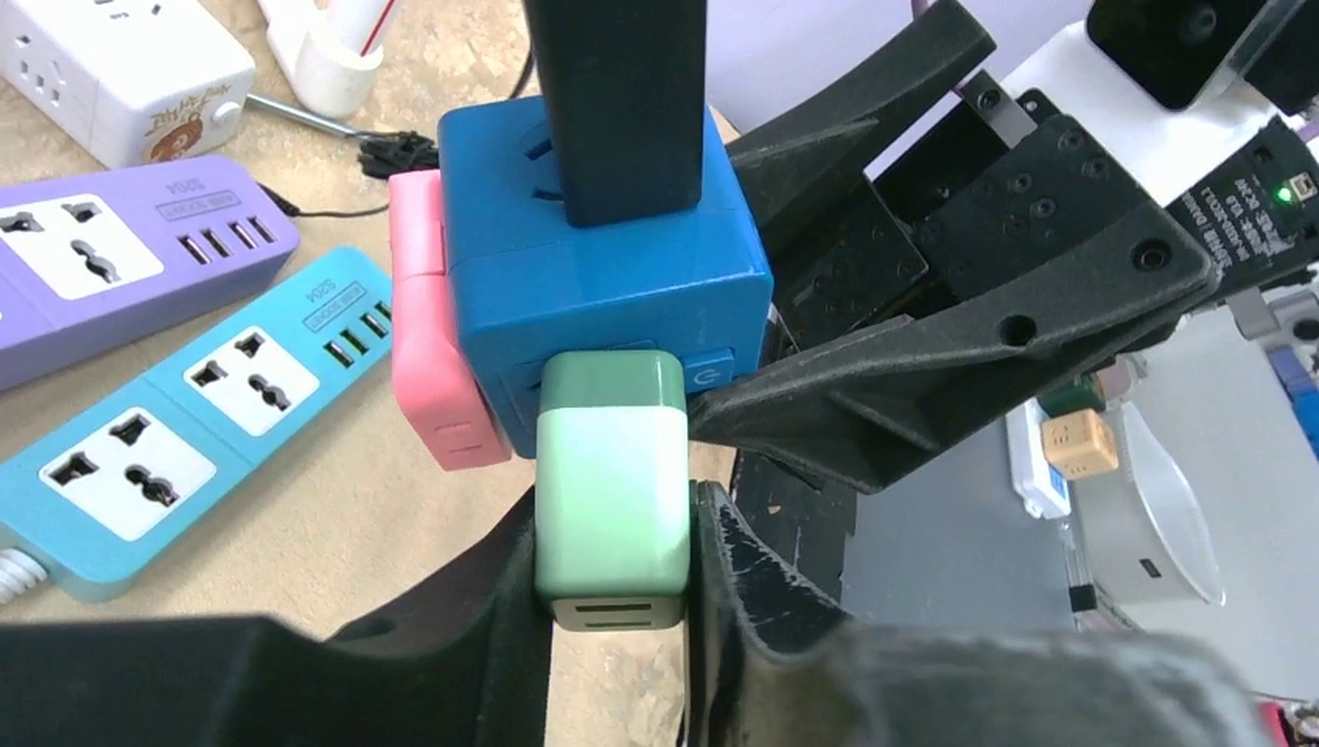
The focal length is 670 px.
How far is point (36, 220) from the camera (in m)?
0.210
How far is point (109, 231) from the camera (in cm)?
22.6
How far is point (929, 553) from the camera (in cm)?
58.5
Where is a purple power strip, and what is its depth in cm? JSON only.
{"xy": [125, 265], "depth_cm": 22.3}
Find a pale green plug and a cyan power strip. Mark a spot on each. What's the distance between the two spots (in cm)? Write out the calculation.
Pale green plug: pixel (612, 484), depth ≈ 11.7 cm
Cyan power strip: pixel (202, 422), depth ≈ 23.3 cm
Difference in the image plane ≈ 15.4 cm
Depth difference = 23.3 − 11.7 = 11.6 cm
Total distance = √(difference in the image plane² + depth difference²) = √(15.4² + 11.6²) = 19.3 cm
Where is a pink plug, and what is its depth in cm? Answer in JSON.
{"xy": [426, 327], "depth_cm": 12.7}
